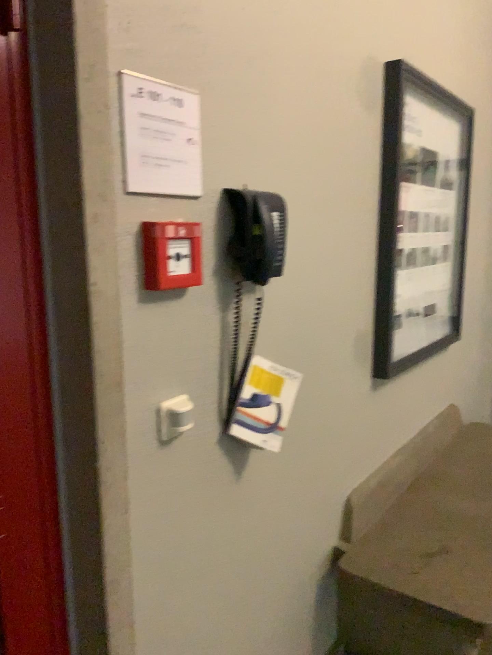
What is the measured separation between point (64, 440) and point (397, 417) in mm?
1597

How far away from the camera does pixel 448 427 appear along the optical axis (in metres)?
2.73

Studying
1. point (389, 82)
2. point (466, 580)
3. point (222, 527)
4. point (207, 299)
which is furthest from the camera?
point (389, 82)

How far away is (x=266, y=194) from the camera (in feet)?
4.12

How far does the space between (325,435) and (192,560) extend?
2.12 feet

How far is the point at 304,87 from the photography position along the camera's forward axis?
4.78 feet

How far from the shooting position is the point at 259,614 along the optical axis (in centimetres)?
152

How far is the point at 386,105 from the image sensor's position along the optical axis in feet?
6.12

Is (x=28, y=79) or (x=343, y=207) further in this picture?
(x=343, y=207)

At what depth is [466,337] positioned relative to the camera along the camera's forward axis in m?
3.04

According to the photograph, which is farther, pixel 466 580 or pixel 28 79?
pixel 466 580

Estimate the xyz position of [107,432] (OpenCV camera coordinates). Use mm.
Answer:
(-247, 202, 985)

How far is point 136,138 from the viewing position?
1.02 meters

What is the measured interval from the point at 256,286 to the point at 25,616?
818mm

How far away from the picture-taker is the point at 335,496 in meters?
1.86

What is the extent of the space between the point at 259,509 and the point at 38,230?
0.93 meters

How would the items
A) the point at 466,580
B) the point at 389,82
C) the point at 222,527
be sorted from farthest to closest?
the point at 389,82 > the point at 466,580 > the point at 222,527

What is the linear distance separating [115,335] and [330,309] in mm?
879

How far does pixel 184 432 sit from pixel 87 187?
56 centimetres

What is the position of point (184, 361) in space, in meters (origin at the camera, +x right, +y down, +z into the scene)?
(-0.13, 0.09, 1.18)

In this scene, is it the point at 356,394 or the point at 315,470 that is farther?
the point at 356,394

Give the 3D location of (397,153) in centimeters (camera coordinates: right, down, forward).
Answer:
(54, -60, 196)

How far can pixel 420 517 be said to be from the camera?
6.76 ft
